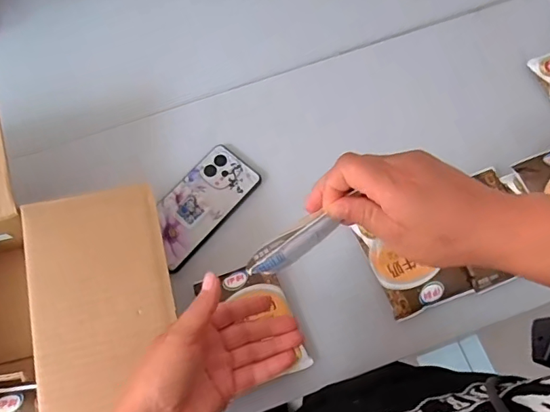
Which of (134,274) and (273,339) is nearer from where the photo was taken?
(273,339)

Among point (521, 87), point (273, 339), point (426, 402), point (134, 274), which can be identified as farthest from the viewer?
point (521, 87)

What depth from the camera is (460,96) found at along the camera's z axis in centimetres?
72.2

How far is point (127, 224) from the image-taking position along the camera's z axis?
1.561 ft

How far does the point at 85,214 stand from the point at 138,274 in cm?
8.4

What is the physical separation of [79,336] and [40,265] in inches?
3.19

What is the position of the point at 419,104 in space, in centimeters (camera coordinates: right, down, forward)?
(22.6, -15.9, 75.4)

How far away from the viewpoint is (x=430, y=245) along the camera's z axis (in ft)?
1.02

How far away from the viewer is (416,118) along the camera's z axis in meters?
0.76

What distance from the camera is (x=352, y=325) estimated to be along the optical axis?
55.8cm

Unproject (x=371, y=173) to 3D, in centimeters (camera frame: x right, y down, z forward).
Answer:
(6.1, -2.1, 30.5)

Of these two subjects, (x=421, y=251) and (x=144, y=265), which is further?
(x=144, y=265)

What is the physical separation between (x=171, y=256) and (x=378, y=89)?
1.439 ft

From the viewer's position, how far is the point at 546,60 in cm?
65.5

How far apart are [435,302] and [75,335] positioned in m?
0.38

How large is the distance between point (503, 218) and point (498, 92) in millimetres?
461

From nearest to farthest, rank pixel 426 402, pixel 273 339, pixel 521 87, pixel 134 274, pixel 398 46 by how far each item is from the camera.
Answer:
1. pixel 426 402
2. pixel 273 339
3. pixel 134 274
4. pixel 521 87
5. pixel 398 46

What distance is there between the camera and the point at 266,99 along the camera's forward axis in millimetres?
777

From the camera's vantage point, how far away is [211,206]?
0.58 metres

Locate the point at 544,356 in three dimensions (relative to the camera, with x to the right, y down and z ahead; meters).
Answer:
(0.166, 0.093, 0.301)

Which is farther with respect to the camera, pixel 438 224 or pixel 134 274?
pixel 134 274

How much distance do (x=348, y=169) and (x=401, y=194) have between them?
1.49 inches

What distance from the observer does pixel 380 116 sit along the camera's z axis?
0.78 metres
